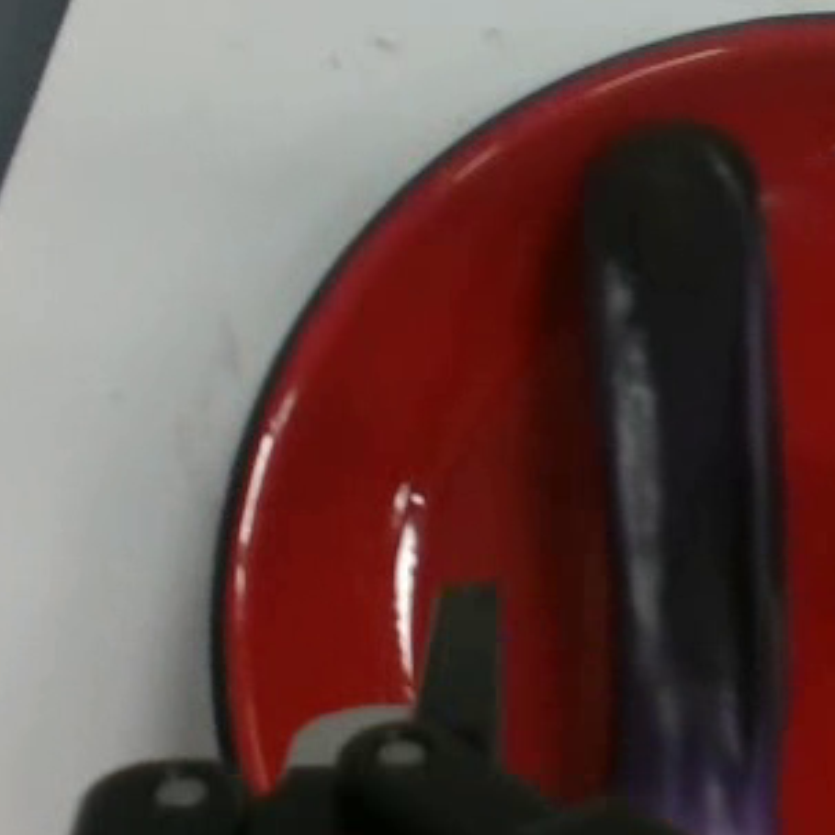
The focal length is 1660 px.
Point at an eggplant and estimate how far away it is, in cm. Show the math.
Location: (673, 202)
Endpoints: (610, 506), (780, 496)
Apparent size = sqrt((780 - 610)^2 + (506 - 496)^2) = 170 px
True size: about 3.2 cm
Distance = focal length * true size / apparent size = 1660 * 3.2 / 170 = 31.2 cm
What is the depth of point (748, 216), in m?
0.331
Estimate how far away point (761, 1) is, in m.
0.398
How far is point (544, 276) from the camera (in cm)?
35.6
